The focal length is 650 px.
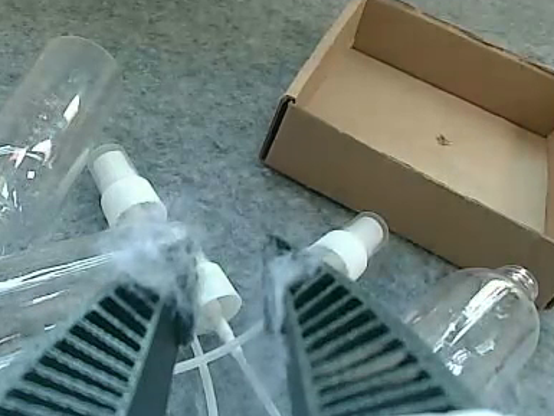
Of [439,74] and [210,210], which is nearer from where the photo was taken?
[210,210]

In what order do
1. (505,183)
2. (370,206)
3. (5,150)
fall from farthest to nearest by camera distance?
(505,183) > (370,206) > (5,150)

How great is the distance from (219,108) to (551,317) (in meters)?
0.189

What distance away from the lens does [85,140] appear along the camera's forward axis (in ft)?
0.976

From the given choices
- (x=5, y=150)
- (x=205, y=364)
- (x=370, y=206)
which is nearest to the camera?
(x=205, y=364)

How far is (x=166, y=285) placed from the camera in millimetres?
117

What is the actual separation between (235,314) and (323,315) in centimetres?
14.7

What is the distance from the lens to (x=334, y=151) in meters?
0.302

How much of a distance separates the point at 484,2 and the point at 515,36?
5.2 cm

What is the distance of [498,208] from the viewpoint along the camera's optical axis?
35.8 centimetres

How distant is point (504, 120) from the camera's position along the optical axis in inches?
16.69

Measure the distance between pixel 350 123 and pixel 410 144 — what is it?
36 millimetres

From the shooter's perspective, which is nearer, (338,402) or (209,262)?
(338,402)

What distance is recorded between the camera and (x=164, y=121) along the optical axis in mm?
324

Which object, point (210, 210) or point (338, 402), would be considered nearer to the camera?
point (338, 402)

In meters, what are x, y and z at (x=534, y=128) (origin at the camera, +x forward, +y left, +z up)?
(0.421, -0.161, 0.050)

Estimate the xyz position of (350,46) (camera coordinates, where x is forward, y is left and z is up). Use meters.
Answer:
(0.424, -0.048, 0.106)

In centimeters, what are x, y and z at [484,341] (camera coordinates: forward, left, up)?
(28.5, -8.6, -5.6)

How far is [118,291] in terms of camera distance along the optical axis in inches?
4.52

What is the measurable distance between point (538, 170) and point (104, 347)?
345mm

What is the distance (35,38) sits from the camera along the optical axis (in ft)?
1.109

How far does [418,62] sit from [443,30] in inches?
1.02

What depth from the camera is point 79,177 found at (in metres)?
0.280
